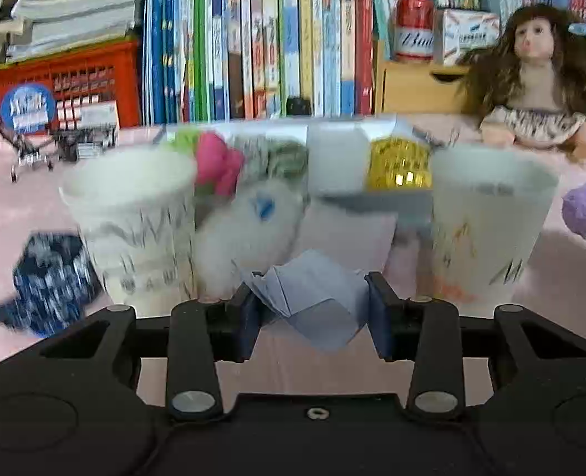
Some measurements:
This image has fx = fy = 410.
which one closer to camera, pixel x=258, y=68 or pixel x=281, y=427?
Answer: pixel x=281, y=427
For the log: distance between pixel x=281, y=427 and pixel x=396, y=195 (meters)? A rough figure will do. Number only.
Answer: 0.26
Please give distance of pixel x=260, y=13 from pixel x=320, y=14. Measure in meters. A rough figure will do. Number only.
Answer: 0.09
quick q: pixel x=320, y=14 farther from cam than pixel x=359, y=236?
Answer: Yes.
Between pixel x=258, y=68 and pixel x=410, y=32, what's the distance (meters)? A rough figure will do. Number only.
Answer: 0.25
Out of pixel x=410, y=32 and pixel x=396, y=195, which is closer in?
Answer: pixel x=396, y=195
